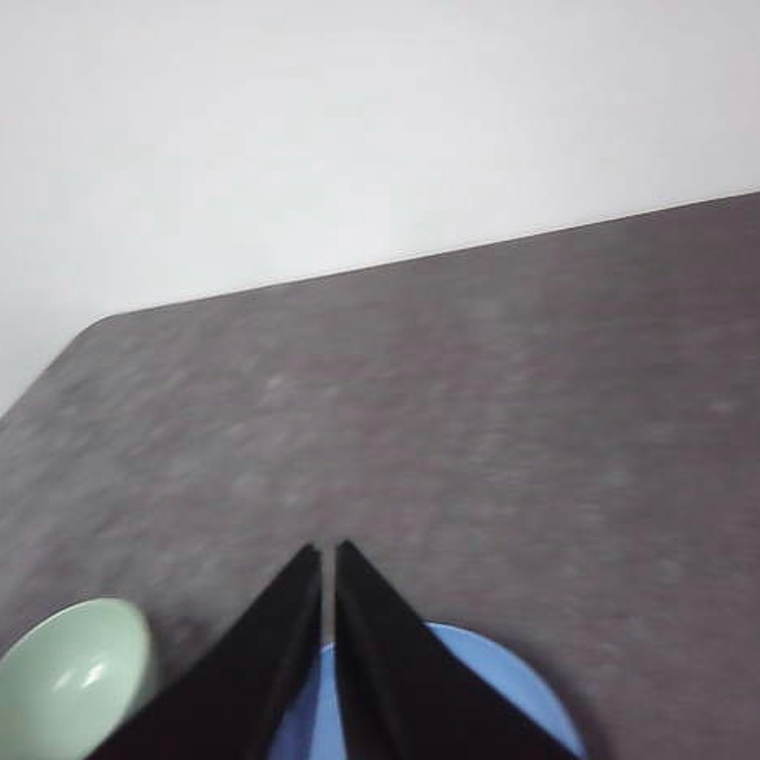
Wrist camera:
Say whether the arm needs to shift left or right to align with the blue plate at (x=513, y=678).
right
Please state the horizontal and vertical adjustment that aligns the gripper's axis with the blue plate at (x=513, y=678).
10.0 centimetres right; 21.3 centimetres down
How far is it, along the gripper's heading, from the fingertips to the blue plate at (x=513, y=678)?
approx. 20.7 centimetres
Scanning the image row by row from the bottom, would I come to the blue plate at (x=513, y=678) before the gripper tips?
yes
